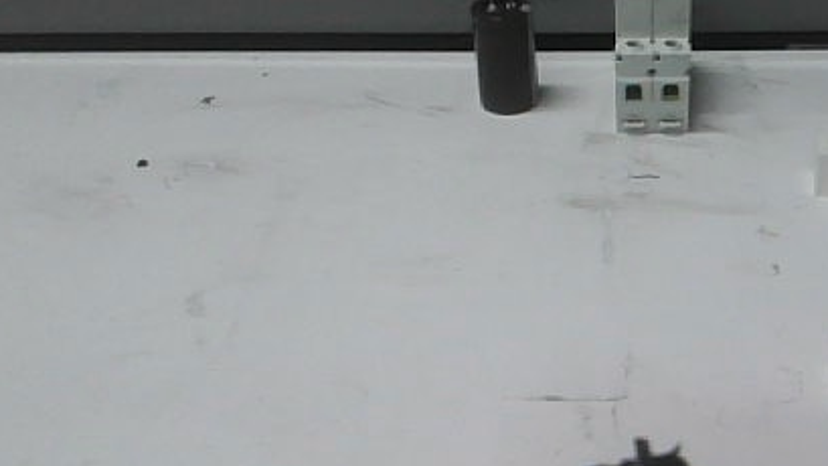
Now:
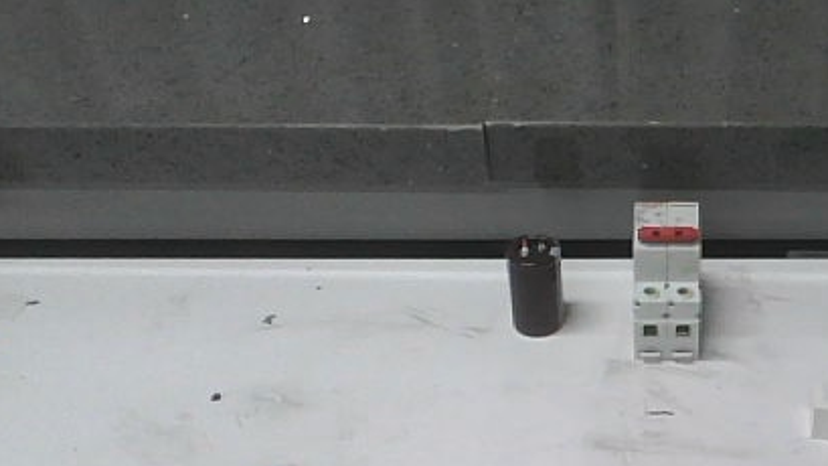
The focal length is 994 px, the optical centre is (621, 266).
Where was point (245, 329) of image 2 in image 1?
[181, 108]
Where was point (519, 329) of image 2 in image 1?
[487, 107]
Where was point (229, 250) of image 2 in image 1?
[168, 45]
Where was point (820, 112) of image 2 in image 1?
out of view
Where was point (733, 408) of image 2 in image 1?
[727, 171]
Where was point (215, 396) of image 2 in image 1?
[141, 162]
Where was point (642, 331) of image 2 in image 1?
[625, 94]
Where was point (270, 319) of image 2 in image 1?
[208, 99]
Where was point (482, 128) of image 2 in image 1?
out of view
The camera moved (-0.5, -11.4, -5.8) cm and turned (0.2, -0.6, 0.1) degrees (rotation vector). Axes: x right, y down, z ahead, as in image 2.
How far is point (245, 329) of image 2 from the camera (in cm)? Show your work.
Same point in image 1: (181, 108)
Lens distortion: small
Without the rotation = (181, 108) rotated by (-0.2, 0.6, -0.1) degrees = (193, 113)
Parallax in y = 113 − 329 = -216 px
Pixels from centre = 113 − 266 = -153 px
Depth = (focal length × move down − pixels from centre × move ahead) / parallax = (994 × (-11.4) − (-153) × (-5.8)) / (-216) = (-11331.6 − 887.4) / (-216) = -12219 / (-216) = 56.6 cm
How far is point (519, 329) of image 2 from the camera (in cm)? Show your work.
Same point in image 1: (487, 107)
Lens distortion: small
Without the rotation = (487, 107) rotated by (-0.2, 0.6, -0.1) degrees = (497, 111)
Parallax in y = 111 − 329 = -218 px
Pixels from centre = 111 − 266 = -155 px
Depth = (focal length × move down − pixels from centre × move ahead) / parallax = (994 × (-11.4) − (-155) × (-5.8)) / (-218) = (-11331.6 − 899) / (-218) = -12230.6 / (-218) = 56.1 cm
